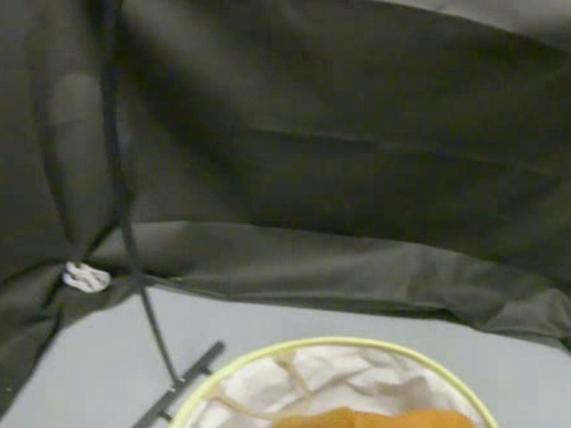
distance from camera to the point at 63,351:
36.0 inches
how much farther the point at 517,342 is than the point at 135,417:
9.1 inches
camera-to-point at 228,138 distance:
32.5 inches
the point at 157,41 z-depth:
28.1 inches
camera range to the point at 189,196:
36.7 inches
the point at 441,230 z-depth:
34.2 inches
